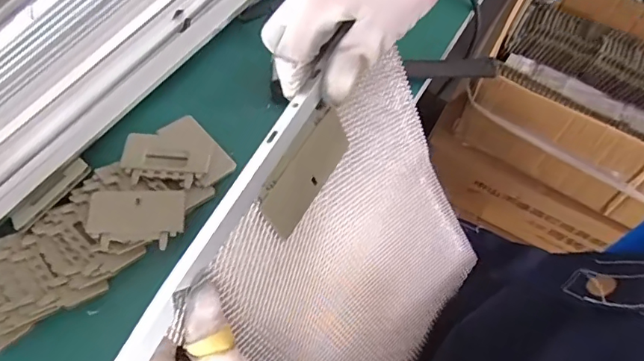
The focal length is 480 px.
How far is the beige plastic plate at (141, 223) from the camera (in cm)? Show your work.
Edge pixels: (85, 221), (184, 221)
Actual size ≈ 9.3 cm
Size in the image = 184 - 85 = 99 px
Depth = focal length × actual size / size in the image = 480 × 9.3 / 99 = 45.1 cm
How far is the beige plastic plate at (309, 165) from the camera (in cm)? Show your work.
Edge pixels: (339, 118), (268, 222)
Actual size ≈ 8.2 cm
Size in the image = √((339 - 268)² + (222 - 118)²) = 126 px
Depth = focal length × actual size / size in the image = 480 × 8.2 / 126 = 31.2 cm
